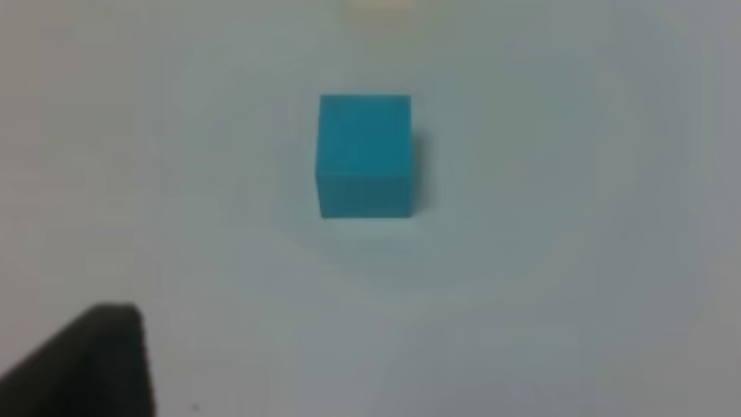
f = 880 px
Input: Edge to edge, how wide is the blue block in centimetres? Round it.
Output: 4 cm
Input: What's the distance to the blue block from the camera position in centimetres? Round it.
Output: 37 cm
